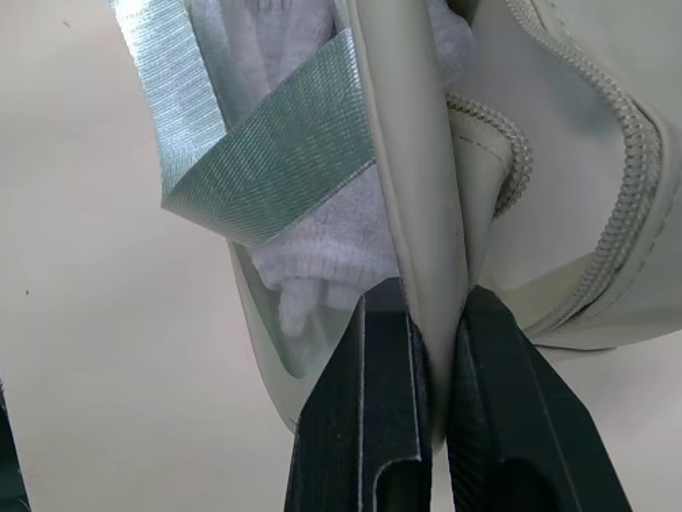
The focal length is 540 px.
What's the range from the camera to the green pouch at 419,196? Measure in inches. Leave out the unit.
2.8

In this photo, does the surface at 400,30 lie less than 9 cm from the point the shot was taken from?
Yes

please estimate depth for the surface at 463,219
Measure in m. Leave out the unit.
0.081

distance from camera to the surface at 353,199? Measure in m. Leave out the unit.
0.112

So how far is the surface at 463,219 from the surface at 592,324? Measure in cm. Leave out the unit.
4.0

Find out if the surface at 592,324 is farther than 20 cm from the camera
No

